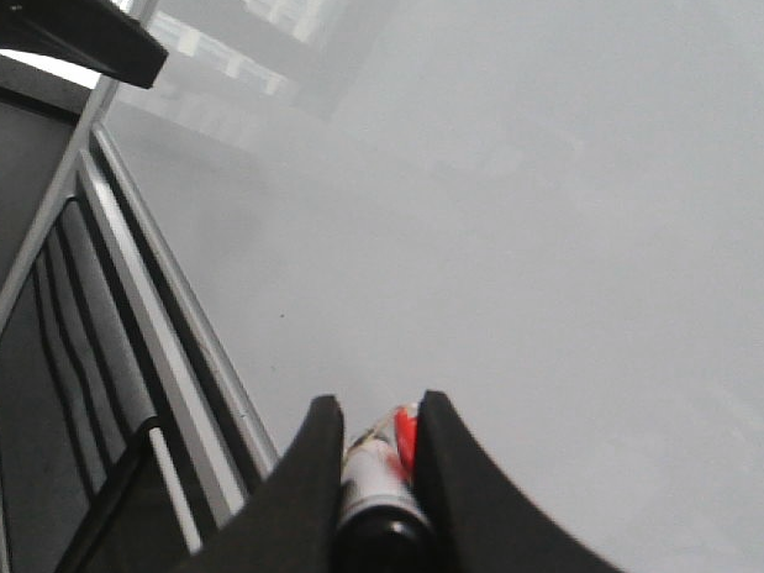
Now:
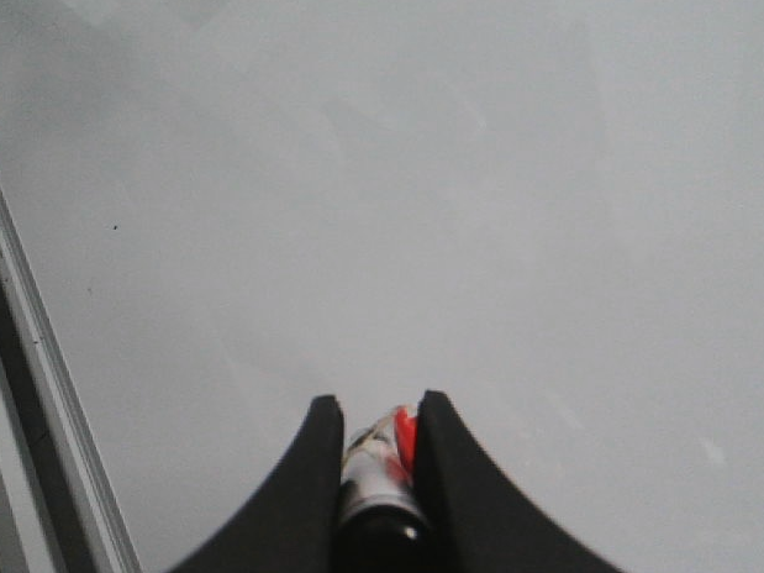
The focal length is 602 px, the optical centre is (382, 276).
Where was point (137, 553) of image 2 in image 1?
hidden
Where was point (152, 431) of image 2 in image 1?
hidden
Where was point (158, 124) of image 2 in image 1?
[299, 226]
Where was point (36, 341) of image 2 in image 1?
[243, 415]
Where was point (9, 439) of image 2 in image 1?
[237, 495]
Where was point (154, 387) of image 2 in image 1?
hidden
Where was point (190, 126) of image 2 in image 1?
[322, 223]
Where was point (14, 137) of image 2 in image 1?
[203, 260]
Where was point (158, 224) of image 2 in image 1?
[312, 306]
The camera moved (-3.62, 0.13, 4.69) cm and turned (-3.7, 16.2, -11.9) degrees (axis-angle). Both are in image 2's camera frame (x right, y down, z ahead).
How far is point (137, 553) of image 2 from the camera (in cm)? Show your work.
Same point in image 1: hidden, so can't triangulate
Estimated depth ≈ 26.8 cm
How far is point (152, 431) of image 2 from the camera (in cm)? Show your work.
Same point in image 1: hidden, so can't triangulate
Estimated depth ≈ 28.3 cm
